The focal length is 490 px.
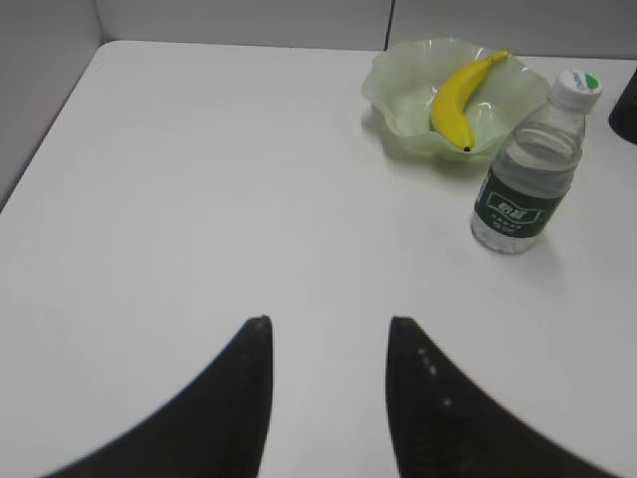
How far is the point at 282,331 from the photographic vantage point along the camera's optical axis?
39.4cm

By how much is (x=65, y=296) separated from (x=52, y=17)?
0.330 metres

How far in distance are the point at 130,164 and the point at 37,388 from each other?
24.0 centimetres

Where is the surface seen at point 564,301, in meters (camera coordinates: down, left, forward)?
(0.069, -0.213, 0.427)

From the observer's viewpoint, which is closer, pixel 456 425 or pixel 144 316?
pixel 456 425

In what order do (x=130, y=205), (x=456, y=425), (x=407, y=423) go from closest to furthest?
(x=456, y=425) < (x=407, y=423) < (x=130, y=205)

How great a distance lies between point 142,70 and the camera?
24.96 inches

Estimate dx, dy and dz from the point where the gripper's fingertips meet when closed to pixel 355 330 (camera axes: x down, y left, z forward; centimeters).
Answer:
(5.7, -2.8, 27.7)

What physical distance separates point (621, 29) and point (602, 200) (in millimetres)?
325

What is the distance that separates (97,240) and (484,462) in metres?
0.443

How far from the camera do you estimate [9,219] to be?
45.8cm

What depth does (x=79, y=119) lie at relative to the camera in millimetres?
562

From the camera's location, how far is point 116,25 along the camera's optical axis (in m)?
0.663

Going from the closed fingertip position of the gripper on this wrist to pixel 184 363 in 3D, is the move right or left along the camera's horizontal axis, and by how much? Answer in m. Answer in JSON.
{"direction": "left", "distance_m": 0.103}

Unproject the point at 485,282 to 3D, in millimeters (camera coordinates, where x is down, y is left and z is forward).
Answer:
(54, -148, 436)

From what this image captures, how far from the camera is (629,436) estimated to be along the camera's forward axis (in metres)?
0.352

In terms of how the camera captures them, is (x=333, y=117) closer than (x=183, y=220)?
No

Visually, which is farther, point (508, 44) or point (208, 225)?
point (508, 44)

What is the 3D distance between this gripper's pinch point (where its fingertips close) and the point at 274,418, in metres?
0.254

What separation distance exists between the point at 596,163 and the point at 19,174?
61.6cm

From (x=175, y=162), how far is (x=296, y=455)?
1.048 feet

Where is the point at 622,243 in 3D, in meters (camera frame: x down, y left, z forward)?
(0.021, -0.292, 0.474)

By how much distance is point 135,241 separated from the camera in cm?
44.8

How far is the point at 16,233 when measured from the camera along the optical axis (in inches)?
17.63

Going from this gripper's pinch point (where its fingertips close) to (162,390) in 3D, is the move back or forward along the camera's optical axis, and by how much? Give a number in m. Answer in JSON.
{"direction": "forward", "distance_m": 0.237}

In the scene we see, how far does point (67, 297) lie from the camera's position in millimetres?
406

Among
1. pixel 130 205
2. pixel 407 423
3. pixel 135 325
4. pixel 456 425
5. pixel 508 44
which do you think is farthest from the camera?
pixel 508 44
